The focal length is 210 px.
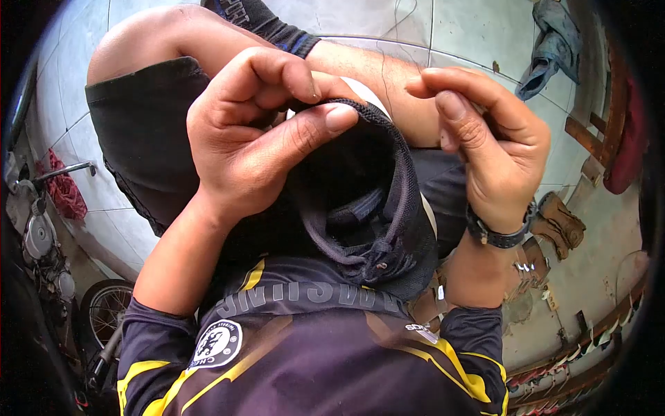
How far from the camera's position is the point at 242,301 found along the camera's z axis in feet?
0.66

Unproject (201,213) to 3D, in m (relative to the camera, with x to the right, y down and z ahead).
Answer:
(-0.101, 0.009, 0.144)

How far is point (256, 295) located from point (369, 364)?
0.433 ft

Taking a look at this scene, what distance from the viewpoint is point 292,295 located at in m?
0.20

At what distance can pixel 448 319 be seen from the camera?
254 mm

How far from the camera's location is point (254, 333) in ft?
0.46

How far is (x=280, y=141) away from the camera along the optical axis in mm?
111

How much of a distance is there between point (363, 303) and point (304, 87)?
0.706 feet

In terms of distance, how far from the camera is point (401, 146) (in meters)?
0.13

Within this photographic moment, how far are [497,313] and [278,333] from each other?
300 millimetres

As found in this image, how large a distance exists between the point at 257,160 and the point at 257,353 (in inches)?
5.37

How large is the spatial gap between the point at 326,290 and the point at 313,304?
0.02 m

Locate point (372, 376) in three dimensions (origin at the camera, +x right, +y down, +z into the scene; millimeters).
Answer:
(33, 140, 128)

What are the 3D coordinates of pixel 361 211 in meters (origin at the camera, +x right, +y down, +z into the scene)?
(0.025, 0.007, 0.177)

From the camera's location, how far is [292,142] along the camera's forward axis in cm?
11.1

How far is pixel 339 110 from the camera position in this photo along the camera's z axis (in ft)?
0.35

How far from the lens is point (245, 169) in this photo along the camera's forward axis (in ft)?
0.36
